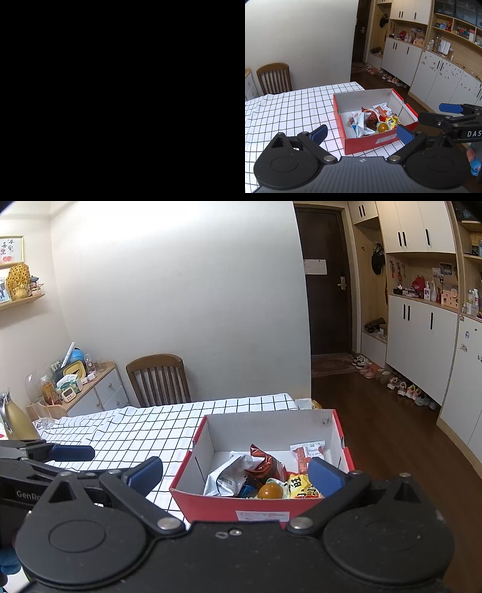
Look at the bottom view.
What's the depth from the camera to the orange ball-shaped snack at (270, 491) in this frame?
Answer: 13.1 inches
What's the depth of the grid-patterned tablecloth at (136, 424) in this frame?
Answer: 27.5 inches
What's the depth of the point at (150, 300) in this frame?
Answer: 45.9 inches
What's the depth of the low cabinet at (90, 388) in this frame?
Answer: 42.1 inches
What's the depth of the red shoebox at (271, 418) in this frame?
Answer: 18.2 inches
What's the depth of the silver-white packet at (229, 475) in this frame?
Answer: 14.4 inches
